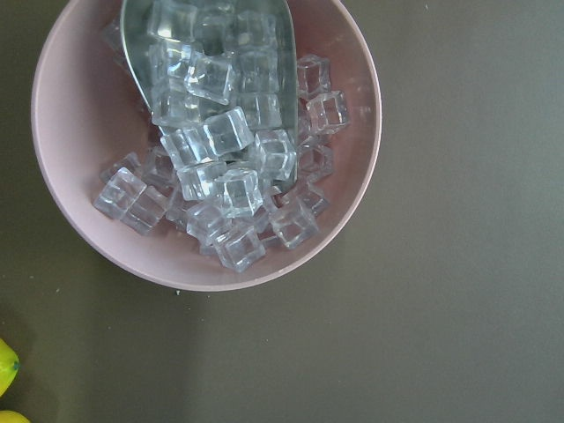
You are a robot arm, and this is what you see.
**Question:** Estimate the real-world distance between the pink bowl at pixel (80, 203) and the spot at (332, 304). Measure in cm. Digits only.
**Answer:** 20.6

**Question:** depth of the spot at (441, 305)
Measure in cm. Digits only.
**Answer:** 34.2

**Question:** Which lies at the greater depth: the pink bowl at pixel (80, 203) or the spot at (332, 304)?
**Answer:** spot at (332, 304)

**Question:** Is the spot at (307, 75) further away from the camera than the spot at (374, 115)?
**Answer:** Yep.

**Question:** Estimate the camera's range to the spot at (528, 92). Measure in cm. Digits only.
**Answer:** 33.1

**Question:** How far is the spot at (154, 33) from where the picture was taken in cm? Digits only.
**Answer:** 23.8

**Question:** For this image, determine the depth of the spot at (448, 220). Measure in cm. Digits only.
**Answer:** 33.7

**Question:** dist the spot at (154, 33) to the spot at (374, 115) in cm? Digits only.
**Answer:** 13.7

